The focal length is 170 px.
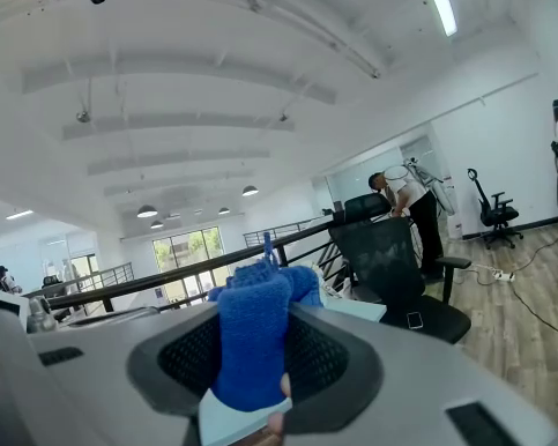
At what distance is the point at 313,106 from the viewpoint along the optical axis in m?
3.761

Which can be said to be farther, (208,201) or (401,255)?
(208,201)

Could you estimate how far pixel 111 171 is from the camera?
111.01 inches

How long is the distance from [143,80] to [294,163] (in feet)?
14.287

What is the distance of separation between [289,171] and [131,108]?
448.2 centimetres

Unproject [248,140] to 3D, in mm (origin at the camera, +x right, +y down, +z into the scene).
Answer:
(-809, -2349, 4530)

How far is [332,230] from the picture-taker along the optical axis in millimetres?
1919

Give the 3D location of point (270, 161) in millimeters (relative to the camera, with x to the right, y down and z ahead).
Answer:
(-255, -2194, 5902)

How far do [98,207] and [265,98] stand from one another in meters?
5.254

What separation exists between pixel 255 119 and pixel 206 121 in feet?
4.220

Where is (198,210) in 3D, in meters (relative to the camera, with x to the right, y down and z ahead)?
(-3.181, -0.469, 6.314)

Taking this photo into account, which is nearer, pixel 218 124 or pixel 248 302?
pixel 248 302

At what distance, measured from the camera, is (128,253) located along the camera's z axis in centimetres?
460.4

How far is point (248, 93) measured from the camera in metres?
2.815

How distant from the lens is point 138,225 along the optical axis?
189.65 inches

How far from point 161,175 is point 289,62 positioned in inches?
171.42

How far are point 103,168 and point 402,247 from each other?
17.271 feet

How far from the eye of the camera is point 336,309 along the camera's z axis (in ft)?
2.261

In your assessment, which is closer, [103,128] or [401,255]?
[401,255]

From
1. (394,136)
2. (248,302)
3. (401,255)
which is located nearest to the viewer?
(248,302)

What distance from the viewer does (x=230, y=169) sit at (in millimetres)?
5629

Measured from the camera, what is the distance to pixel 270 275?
97mm

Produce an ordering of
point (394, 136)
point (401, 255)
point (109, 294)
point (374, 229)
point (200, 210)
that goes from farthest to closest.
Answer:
point (200, 210)
point (394, 136)
point (374, 229)
point (401, 255)
point (109, 294)
